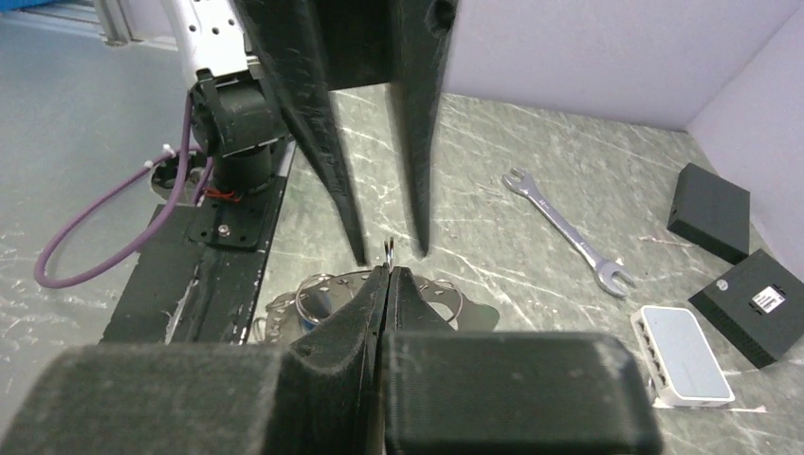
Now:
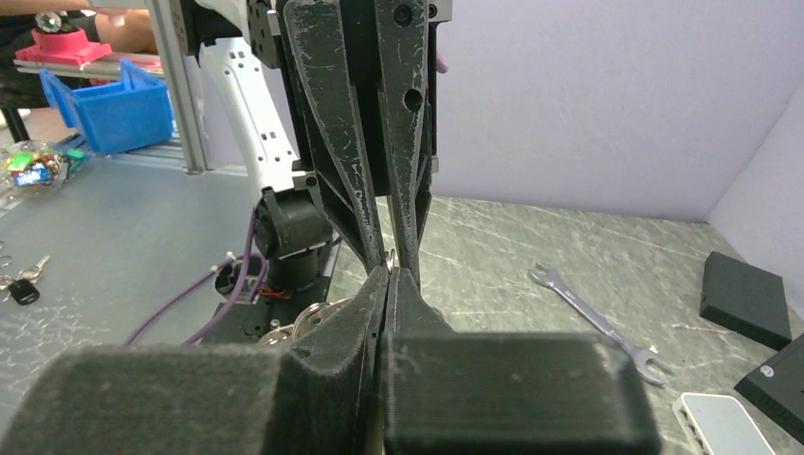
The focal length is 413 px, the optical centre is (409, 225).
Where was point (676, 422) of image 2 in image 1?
[632, 332]
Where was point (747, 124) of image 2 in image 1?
[755, 23]
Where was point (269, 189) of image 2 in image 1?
[206, 72]
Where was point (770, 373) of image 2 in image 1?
[724, 287]
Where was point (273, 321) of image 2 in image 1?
[221, 227]
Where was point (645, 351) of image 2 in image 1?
[611, 263]
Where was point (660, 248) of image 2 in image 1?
[637, 157]
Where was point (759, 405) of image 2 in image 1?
[709, 315]
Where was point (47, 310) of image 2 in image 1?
out of view
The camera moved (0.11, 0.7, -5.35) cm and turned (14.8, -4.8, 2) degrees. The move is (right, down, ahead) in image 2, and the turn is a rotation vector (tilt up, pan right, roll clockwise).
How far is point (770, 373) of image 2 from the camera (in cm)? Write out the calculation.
Match in image 1: (724, 287)
Lens distortion: small
Corrected for the turn = (724, 287) rotated by (-14.8, 4.8, -2) degrees = (815, 399)
Parallax in x = 815 - 770 = 45 px
Pixels from centre = 815 - 409 = 406 px
Depth = (focal length * move right - pixels from centre * move ahead) / parallax = (413 * 0.11 - 406 * (-5.35)) / 45 = (45.43 - (-2172.1)) / 45 = 2217.53 / 45 = 49.3 cm
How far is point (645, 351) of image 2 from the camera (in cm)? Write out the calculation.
Match in image 1: (611, 263)
Lens distortion: small
Corrected for the turn = (611, 263) rotated by (-14.8, 4.8, -2) degrees = (673, 372)
Parallax in x = 673 - 645 = 28 px
Pixels from centre = 673 - 409 = 264 px
Depth = (focal length * move right - pixels from centre * move ahead) / parallax = (413 * 0.11 - 264 * (-5.35)) / 28 = (45.43 - (-1412.4)) / 28 = 1457.83 / 28 = 52.1 cm
